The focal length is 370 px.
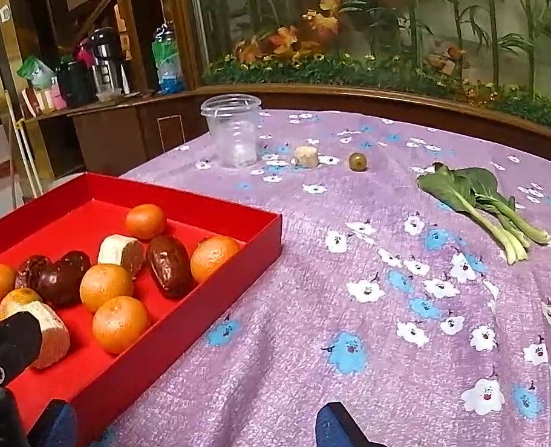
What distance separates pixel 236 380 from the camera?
6.89 inches

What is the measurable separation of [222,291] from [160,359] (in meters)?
0.058

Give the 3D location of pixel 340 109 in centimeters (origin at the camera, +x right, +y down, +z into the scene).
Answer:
(25.1, -42.6, 131.8)

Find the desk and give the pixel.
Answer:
(322, 311)

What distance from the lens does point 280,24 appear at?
130.5 centimetres

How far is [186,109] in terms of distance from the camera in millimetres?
1515

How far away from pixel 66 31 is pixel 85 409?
92.84 inches

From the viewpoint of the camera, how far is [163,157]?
0.495 metres

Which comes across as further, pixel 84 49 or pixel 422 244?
pixel 84 49

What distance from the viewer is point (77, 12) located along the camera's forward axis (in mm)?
1732

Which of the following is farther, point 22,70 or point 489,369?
point 22,70

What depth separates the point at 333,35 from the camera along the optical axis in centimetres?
126.3

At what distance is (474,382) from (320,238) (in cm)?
17.2

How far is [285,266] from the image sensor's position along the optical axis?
274mm

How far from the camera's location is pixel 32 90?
1.620 m

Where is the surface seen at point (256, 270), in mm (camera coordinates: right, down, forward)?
(-13, 33, 253)

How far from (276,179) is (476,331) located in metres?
0.283

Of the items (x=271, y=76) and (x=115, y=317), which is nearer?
(x=115, y=317)
